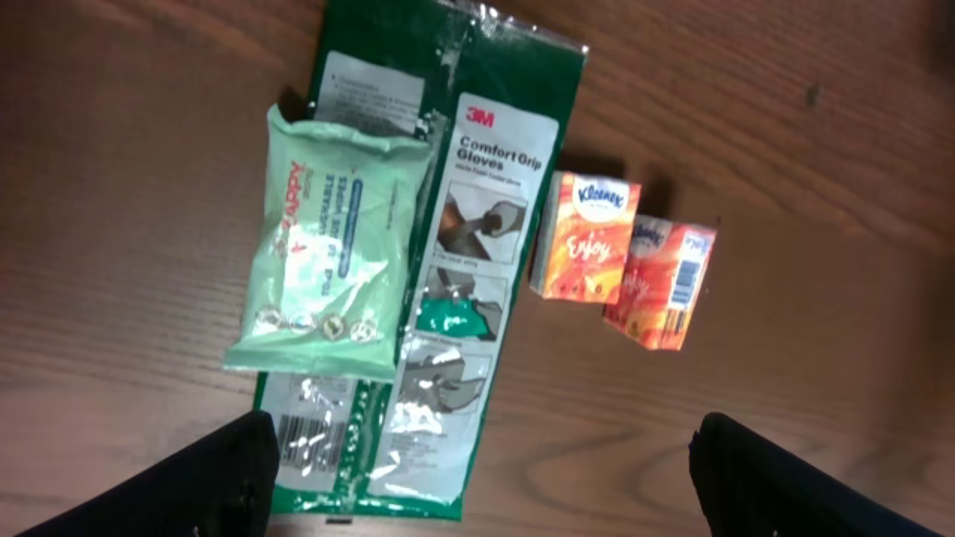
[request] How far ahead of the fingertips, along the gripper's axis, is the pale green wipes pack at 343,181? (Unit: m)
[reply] Looks like 0.150 metres.
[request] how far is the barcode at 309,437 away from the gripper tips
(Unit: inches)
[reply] The fingertips are 8.3 inches from the barcode at 309,437.
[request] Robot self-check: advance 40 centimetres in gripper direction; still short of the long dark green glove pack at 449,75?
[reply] Nope
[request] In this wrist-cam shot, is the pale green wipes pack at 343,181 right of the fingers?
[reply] Nope
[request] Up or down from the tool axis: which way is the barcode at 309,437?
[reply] In the gripper's frame, the vertical direction toward the barcode at 309,437 is down.
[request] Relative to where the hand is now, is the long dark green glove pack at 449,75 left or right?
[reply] Left, as far as I can tell.
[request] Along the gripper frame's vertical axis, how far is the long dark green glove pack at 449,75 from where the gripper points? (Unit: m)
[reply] The TCP, moving up or down in the end effector's frame to center on the long dark green glove pack at 449,75, needs to go 0.052 metres up.
